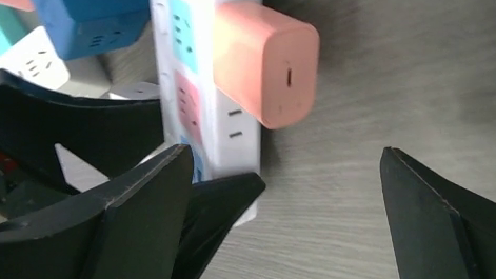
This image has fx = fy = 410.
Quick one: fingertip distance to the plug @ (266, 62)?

around 3.4 cm

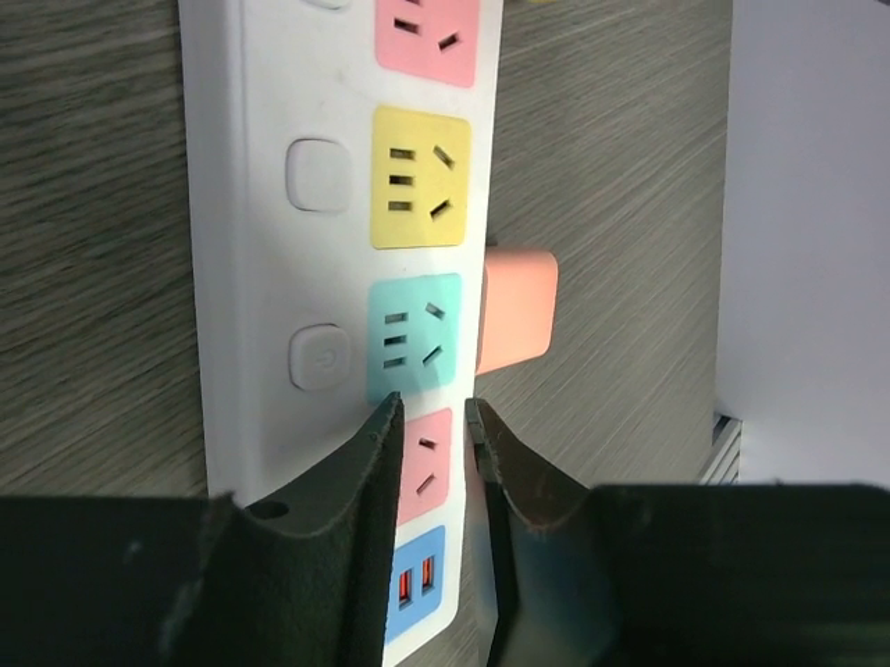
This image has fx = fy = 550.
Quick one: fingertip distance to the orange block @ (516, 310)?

around 5.3 cm

